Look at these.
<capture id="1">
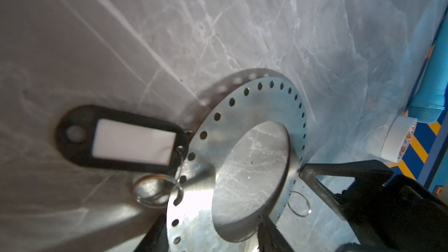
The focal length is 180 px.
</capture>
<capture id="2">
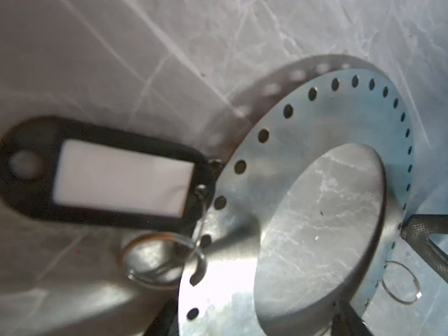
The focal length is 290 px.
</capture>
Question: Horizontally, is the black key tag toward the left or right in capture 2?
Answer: left

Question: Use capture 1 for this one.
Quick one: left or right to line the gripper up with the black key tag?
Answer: left

